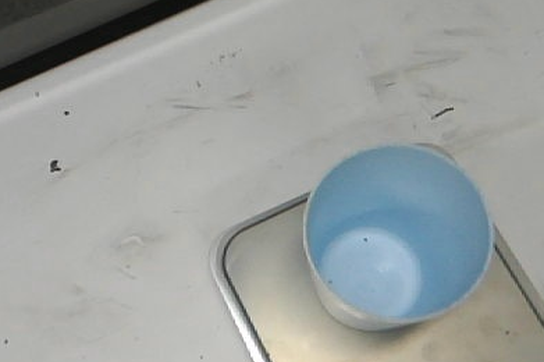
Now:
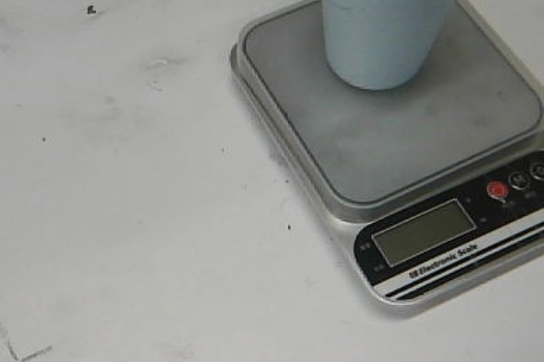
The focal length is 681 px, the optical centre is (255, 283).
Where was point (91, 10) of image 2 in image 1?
[54, 167]
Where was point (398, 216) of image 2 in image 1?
out of view
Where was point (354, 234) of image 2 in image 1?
out of view
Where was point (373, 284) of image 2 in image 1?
out of view
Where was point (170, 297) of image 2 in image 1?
out of view
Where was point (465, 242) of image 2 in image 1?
out of view
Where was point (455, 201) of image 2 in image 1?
out of view
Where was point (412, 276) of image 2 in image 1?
out of view
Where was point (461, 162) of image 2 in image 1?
out of view
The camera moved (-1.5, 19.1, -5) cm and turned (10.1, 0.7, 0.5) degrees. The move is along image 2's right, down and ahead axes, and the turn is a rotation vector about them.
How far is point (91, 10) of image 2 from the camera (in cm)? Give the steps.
Match in image 1: (54, 167)
Lens distortion: small
Corrected for the turn = (54, 167) rotated by (-10.1, -0.7, -0.5) degrees = (47, 290)
Disparity in y = 290 - 10 = 280 px
Pixels from centre = 290 - 283 = 7 px
Depth = (focal length * move down - pixels from centre * move ahead) / disparity = (681 * 19.1 - 7 * (-5)) / 280 = (13007.1 - (-35)) / 280 = 13042.1 / 280 = 46.6 cm
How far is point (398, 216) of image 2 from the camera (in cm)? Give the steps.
Match in image 1: out of view, so can't triangulate
Estimated depth: about 37.4 cm
